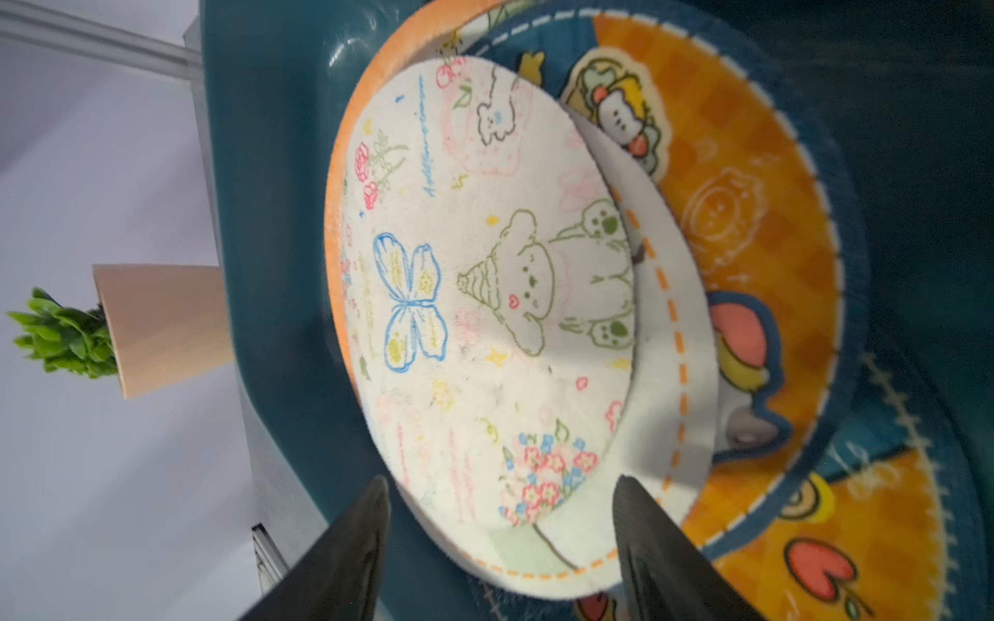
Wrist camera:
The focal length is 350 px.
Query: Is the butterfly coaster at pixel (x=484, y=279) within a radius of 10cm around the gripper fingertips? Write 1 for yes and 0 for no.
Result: 1
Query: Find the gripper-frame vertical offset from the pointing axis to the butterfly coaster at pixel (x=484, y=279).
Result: 4.2cm up
